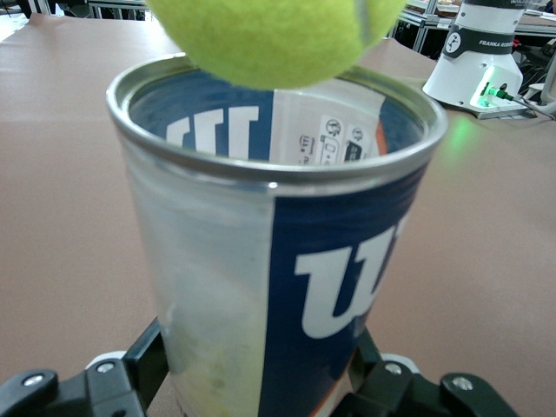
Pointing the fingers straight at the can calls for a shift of 0.9 centimeters right and 7.4 centimeters up.
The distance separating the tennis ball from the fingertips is 13.4 centimeters.
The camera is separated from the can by 7.2 centimeters.
